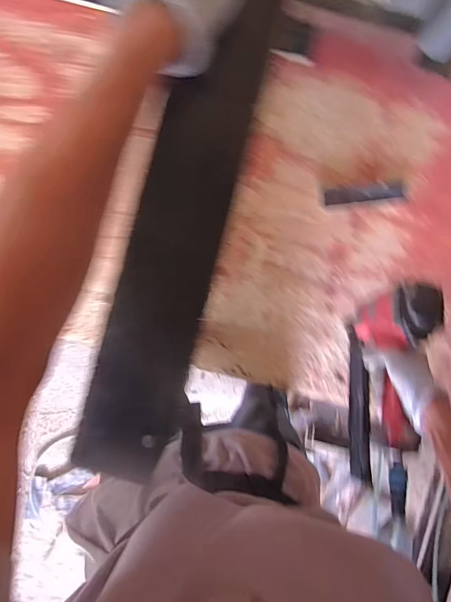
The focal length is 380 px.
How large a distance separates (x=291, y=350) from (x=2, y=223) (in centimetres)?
72.9

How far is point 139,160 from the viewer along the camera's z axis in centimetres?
29.4

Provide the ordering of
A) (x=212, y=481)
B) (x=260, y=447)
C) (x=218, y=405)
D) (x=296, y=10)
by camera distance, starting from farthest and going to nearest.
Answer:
(x=218, y=405) → (x=296, y=10) → (x=260, y=447) → (x=212, y=481)

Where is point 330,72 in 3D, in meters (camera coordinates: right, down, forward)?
(0.223, -0.484, 0.803)

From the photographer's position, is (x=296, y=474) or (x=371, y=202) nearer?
(x=296, y=474)

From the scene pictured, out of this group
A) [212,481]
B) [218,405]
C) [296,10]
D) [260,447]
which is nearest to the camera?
[212,481]

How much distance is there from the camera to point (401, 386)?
56.6 cm

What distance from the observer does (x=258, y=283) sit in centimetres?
84.0

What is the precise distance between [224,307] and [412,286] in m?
0.393

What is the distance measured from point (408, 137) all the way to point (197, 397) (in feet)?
3.840

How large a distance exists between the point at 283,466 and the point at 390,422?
0.640ft

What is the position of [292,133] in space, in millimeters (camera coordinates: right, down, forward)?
(144, -360, 814)

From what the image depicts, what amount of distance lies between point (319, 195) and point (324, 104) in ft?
0.660

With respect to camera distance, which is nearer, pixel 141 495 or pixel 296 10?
pixel 141 495

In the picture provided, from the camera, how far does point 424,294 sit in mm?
572

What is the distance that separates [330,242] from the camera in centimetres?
83.7

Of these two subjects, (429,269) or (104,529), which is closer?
(104,529)

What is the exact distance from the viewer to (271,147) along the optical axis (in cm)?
79.6

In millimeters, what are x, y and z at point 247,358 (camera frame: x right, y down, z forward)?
(50, 130, 858)

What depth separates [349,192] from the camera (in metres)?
0.784

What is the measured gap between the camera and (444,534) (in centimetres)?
94.3

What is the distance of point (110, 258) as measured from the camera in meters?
0.303

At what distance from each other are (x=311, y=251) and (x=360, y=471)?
1.465ft
